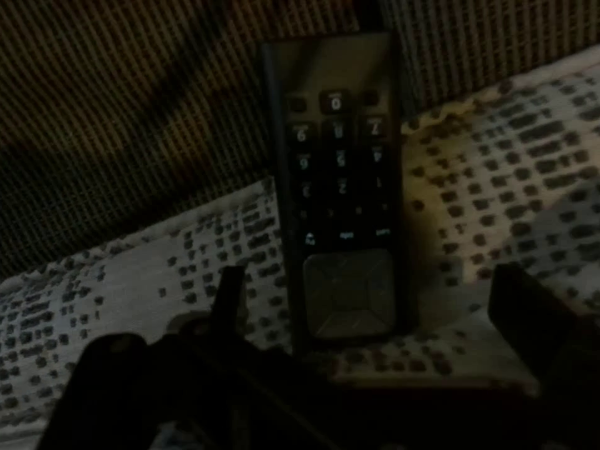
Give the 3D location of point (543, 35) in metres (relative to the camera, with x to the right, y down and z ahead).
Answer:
(0.104, -0.081, 0.201)

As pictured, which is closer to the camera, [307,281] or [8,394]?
[307,281]

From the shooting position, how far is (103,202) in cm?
25.0

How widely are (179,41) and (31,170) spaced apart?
0.110m

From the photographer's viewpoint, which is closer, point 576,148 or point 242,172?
point 576,148

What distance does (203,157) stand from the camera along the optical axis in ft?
0.803

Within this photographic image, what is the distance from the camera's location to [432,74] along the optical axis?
0.212 metres

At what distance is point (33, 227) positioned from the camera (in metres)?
0.258

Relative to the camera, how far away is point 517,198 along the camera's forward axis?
0.590 feet

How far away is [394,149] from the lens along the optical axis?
162 mm

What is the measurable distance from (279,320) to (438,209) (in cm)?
7.9

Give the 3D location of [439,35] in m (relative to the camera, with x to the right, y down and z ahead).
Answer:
(0.061, -0.083, 0.204)

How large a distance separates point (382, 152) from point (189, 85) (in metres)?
0.114

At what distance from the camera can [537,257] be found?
0.559 feet

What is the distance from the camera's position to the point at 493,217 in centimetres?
18.1

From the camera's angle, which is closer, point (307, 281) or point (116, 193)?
point (307, 281)
